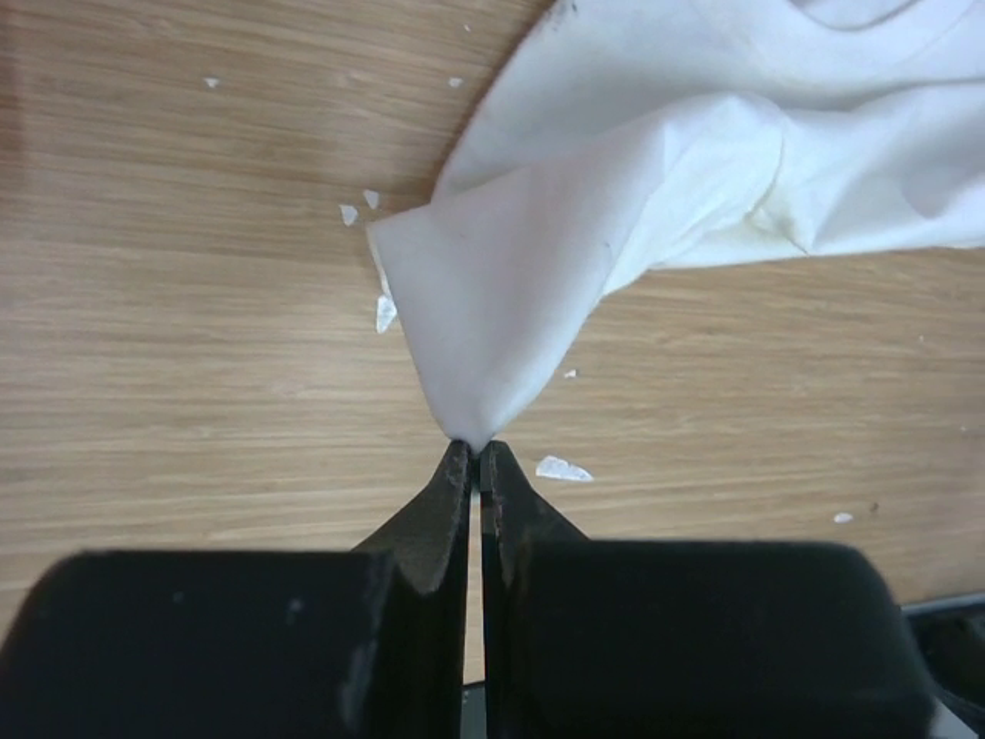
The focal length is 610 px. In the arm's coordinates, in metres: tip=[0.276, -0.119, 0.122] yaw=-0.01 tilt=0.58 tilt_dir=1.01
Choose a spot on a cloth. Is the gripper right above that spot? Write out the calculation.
Cloth: at (559, 185)
Spot straight below the gripper: (393, 319)
Error right in the picture ≈ 0.043 m
Error up in the picture ≈ 0.056 m
Picture right, in the arm's axes = (cos(yaw), sin(yaw)) = (cos(-0.01), sin(-0.01)) = (1.000, -0.010)
Picture up, in the arm's axes = (-sin(yaw), cos(yaw)) = (0.010, 1.000)
Move = error right · picture right + error up · picture up = 0.043 · (1.000, -0.010) + 0.056 · (0.010, 1.000) = (0.044, 0.056) m
Goal = tip + move = (0.276, -0.119) + (0.044, 0.056) = (0.320, -0.063) m
Length of the move = √(0.044² + 0.056²) = 0.071 m
Lined up (within 0.02 m)? 0.071 ≥ 0.02, so no
